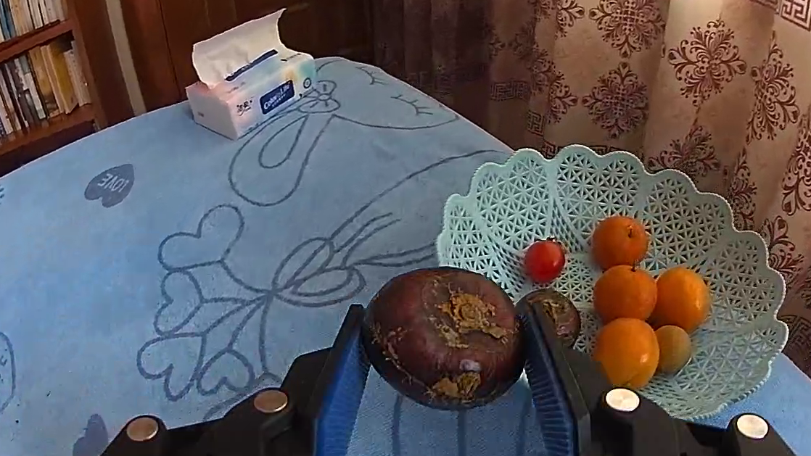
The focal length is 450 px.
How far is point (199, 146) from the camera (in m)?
0.41
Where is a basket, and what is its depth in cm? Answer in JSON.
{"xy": [734, 362], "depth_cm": 19.8}
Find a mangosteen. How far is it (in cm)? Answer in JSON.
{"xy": [444, 340], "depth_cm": 9.8}
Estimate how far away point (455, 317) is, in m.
0.10
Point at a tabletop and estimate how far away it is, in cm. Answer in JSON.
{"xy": [88, 275], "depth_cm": 26.5}
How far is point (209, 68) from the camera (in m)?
0.40
